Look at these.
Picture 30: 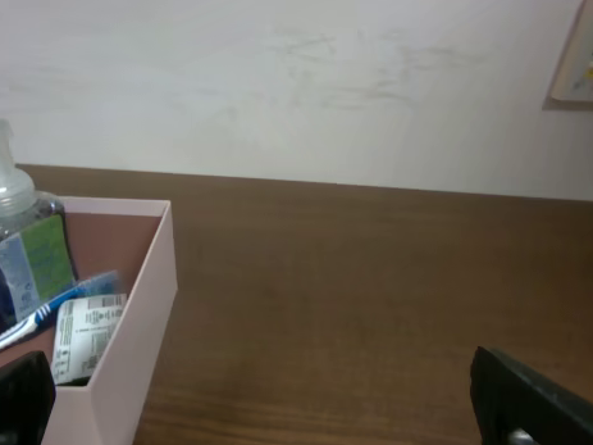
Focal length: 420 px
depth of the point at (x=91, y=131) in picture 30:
592 mm
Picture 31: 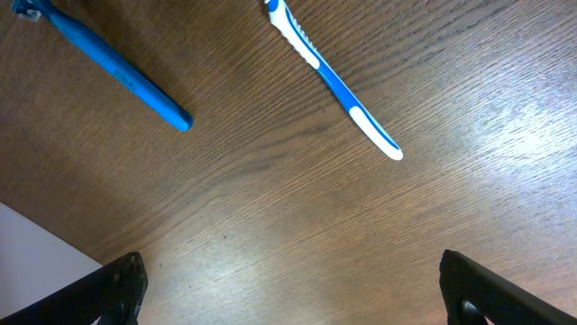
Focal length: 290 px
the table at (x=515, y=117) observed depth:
176 mm
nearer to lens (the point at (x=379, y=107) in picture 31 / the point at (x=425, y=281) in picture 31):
the point at (x=379, y=107) in picture 31
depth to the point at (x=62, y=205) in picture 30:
314 mm
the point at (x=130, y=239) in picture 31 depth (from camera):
272 mm
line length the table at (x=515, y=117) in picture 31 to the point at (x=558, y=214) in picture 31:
92 mm
